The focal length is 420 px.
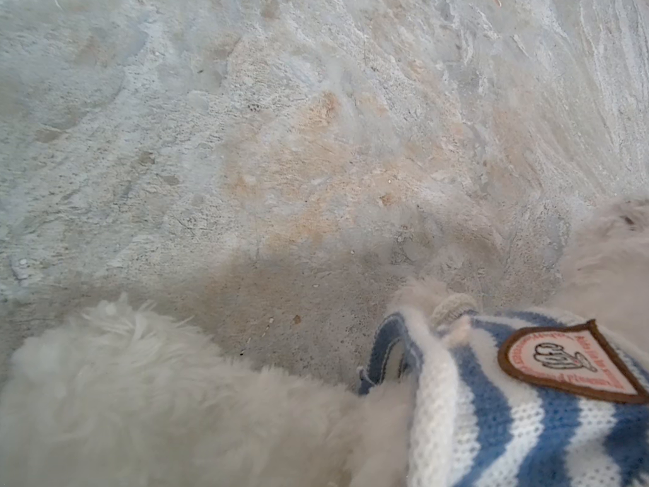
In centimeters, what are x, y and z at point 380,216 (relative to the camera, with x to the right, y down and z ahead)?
(3.3, -1.4, 24.3)

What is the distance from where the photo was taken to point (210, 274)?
0.202m

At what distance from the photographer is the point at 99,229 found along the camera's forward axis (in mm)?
195

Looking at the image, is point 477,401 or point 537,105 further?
point 537,105

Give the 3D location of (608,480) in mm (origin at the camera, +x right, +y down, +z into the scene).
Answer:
(69, 54, 88)

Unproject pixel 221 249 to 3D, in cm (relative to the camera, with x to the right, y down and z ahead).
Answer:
(-4.4, 0.4, 20.7)

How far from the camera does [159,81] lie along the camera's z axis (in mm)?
227

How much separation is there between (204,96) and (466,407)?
194 mm

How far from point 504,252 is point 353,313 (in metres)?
0.121

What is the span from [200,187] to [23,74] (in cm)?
7.7

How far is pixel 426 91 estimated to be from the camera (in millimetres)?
292

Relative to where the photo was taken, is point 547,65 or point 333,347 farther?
point 547,65

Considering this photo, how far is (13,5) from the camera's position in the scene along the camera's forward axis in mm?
217

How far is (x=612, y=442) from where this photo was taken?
0.311ft

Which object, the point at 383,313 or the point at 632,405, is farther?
the point at 383,313

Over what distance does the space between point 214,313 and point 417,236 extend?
0.389 feet

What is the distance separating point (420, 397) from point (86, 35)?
8.53 inches

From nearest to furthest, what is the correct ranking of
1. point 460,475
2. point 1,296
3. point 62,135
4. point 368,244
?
point 460,475 < point 1,296 < point 62,135 < point 368,244

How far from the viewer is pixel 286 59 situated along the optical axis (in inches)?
10.17

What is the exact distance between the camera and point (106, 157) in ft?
0.676

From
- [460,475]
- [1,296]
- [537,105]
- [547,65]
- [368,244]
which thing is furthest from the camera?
[547,65]

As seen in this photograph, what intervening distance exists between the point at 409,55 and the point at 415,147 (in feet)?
0.230

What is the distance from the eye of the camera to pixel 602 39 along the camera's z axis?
423mm
